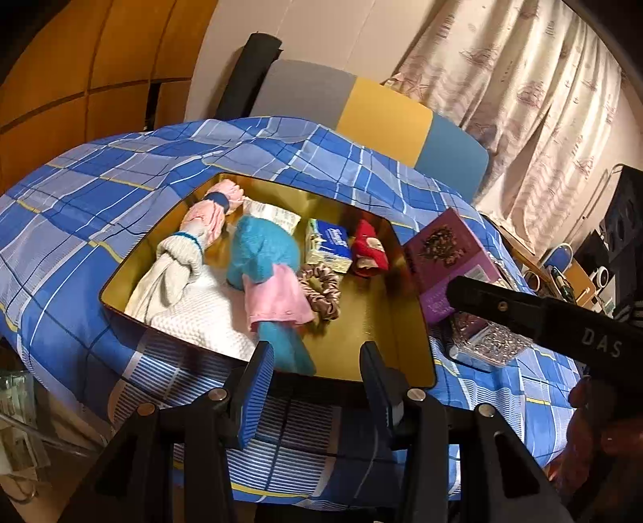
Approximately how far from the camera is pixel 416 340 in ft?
0.723

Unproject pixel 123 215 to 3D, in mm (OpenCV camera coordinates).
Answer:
(-276, -95, 268)

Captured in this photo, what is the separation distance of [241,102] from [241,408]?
1.239 meters

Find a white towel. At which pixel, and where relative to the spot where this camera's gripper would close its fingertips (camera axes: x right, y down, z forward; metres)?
(201, 318), offset (-0.088, -0.006, 0.045)

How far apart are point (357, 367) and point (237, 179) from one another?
306 mm

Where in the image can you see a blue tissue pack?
(332, 241)

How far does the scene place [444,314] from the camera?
0.894ft

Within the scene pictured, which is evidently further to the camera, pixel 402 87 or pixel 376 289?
pixel 402 87

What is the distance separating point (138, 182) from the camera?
0.333 m

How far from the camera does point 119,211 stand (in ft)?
0.882

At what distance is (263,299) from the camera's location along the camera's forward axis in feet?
0.588

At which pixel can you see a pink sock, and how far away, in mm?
(209,209), 257 mm

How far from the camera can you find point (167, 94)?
788 mm

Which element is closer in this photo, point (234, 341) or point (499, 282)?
point (234, 341)

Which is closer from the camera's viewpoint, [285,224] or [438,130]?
[285,224]

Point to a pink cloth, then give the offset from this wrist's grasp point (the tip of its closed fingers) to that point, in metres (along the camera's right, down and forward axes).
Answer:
(277, 296), offset (-0.028, -0.023, 0.055)

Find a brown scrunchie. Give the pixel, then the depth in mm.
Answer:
(324, 292), 256 mm

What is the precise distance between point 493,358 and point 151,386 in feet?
1.249

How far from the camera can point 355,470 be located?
0.156 meters

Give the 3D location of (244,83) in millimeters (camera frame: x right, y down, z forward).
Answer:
(-329, -913, 838)

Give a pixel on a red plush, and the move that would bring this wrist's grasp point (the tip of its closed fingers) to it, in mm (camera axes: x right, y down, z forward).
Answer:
(368, 250), offset (66, -74, 172)

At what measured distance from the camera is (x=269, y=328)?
17.4 cm

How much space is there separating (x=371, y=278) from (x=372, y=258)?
1.59 inches
